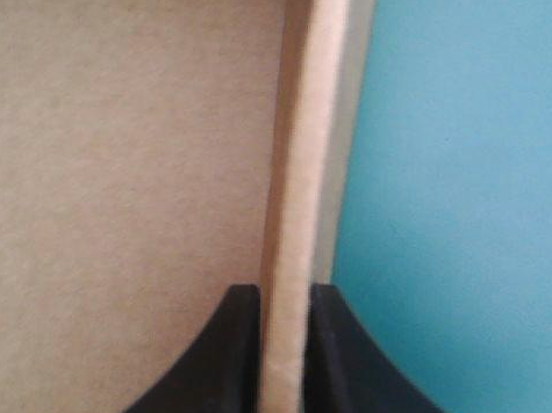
(1) checking depth order, pixel (516, 285) or pixel (385, 393) nearer the camera?
Solution: pixel (385, 393)
(2) Can you tell how far pixel (544, 222) is from the camera in cm? Just the number.
Solution: 16.8
(3) Find the real distance, not the image one, between pixel (171, 182) and pixel (439, 385). (Unit: cm) Just the number.
Solution: 10.0
(4) depth of pixel (67, 146)
(Unit: cm) Just the number.
Solution: 18.1
(5) how far away is pixel (544, 222) from pixel (481, 360)
(Unit: cm) Just the number.
Solution: 4.4
(6) Quick check: how far is pixel (516, 285) from pixel (67, 146) in cm? Just the number.
Solution: 14.2
(7) Quick one: depth of pixel (439, 385) in cm? Just the number.
Solution: 17.0
(8) camera to pixel (481, 360) distance pls
(Unit: cm) Just the number.
Solution: 16.9
